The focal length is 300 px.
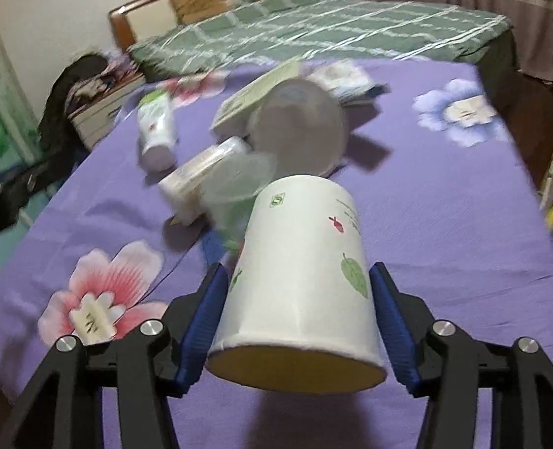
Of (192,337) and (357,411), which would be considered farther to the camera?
(357,411)

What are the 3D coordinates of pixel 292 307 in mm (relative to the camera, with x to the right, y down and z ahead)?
(4, 24, 85)

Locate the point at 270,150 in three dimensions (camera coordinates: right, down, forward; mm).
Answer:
(-5, -59, 239)

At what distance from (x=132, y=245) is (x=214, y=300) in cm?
20.7

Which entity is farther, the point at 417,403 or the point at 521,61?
the point at 521,61

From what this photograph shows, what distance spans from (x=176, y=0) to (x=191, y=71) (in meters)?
1.16

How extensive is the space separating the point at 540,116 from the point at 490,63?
2.979 feet

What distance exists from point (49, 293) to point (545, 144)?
7.196 feet

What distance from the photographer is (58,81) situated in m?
1.47

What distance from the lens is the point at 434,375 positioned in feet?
0.20

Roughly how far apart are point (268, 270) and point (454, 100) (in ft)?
1.11

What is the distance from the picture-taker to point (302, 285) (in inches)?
3.60

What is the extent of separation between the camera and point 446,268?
182 mm

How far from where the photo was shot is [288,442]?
137 mm

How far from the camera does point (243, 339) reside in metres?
0.08

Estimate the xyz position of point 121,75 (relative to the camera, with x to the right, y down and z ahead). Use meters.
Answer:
(-1.114, -1.014, 1.744)

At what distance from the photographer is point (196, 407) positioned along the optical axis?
160mm

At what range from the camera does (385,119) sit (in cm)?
31.5

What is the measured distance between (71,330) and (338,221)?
9.78 inches

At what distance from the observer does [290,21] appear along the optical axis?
1573mm

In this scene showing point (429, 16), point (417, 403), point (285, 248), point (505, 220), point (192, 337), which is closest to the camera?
point (192, 337)

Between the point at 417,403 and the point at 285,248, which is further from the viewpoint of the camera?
the point at 417,403

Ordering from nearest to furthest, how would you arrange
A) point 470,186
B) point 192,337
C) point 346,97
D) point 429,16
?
point 192,337
point 470,186
point 346,97
point 429,16
